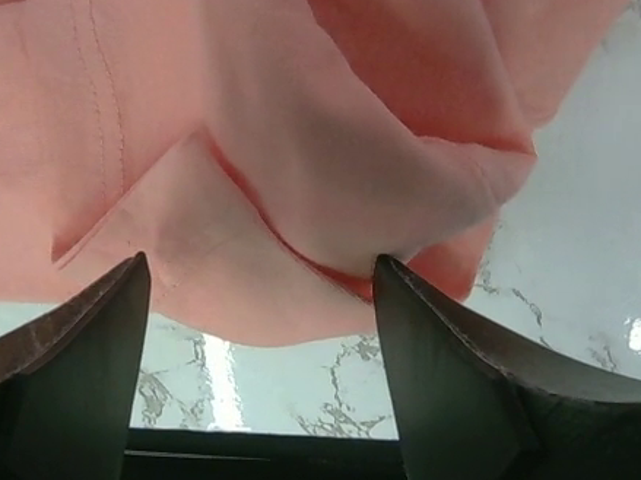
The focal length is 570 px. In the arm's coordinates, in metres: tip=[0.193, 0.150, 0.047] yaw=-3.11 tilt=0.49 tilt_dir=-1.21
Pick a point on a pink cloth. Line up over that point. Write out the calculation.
Pink cloth: at (265, 66)
Where the gripper would land: (260, 272)
Offset right in the picture ≈ 0.004 m
Offset up in the picture ≈ 0.056 m
Picture right, in the arm's axes = (cos(yaw), sin(yaw)) = (cos(-3.11), sin(-3.11)) = (-1.000, -0.032)
Picture up, in the arm's axes = (-sin(yaw), cos(yaw)) = (0.032, -1.000)
Move = offset right × picture right + offset up × picture up = 0.004 × (-1.000, -0.032) + 0.056 × (0.032, -1.000) = (-0.002, -0.056) m
New position = tip + move = (0.193, 0.150) + (-0.002, -0.056) = (0.191, 0.094) m
Distance to move = √((-0.002)² + (-0.056)²) = 0.056 m
Lined up before moving (within 0.02 m)? 0.056 ≥ 0.02, so no
